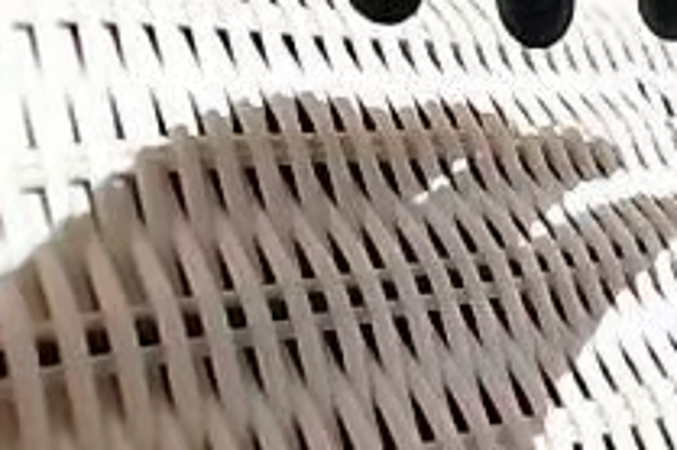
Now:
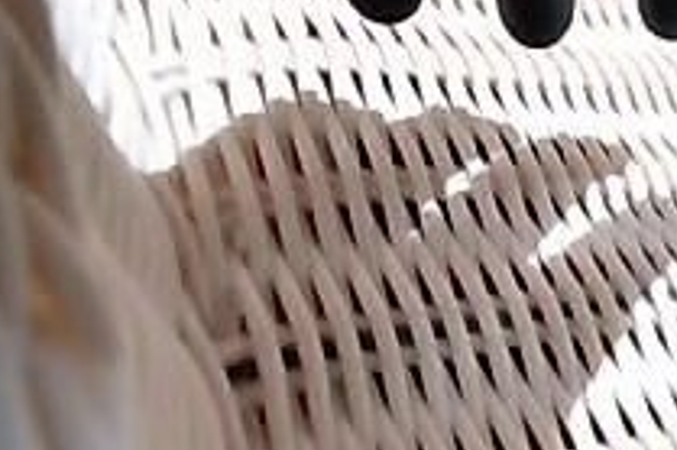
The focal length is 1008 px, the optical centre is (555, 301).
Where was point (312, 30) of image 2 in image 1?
out of view
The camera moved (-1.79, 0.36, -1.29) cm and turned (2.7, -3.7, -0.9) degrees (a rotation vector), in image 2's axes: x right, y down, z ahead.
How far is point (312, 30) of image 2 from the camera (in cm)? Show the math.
Match in image 1: out of view, so can't triangulate
Depth ~ 16.9 cm
